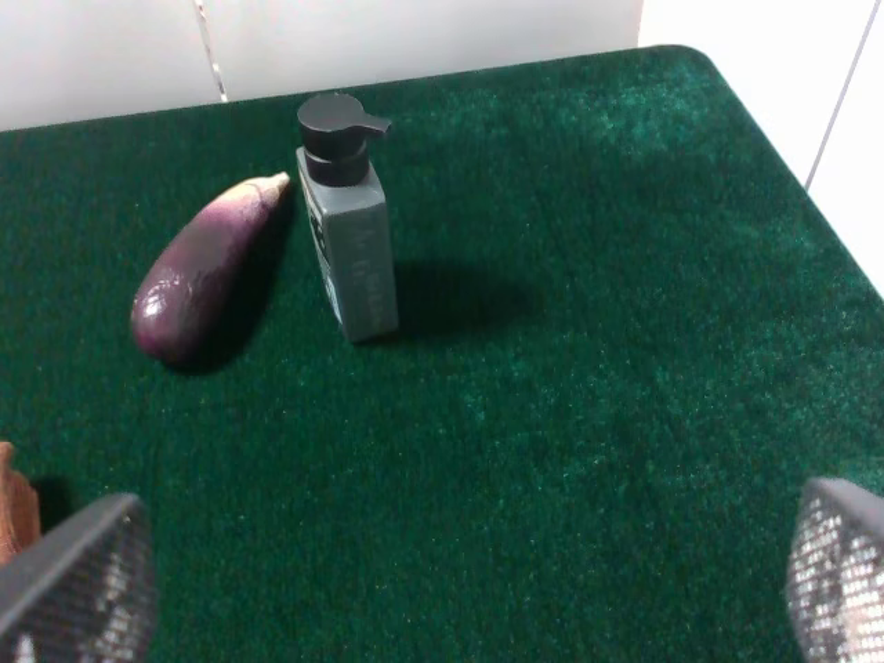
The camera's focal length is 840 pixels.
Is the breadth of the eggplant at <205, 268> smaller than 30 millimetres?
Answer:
no
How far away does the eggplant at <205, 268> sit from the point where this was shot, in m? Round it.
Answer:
0.48 metres
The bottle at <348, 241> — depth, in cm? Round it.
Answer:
43 centimetres
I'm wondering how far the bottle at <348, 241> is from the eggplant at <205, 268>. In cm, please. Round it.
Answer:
10 centimetres
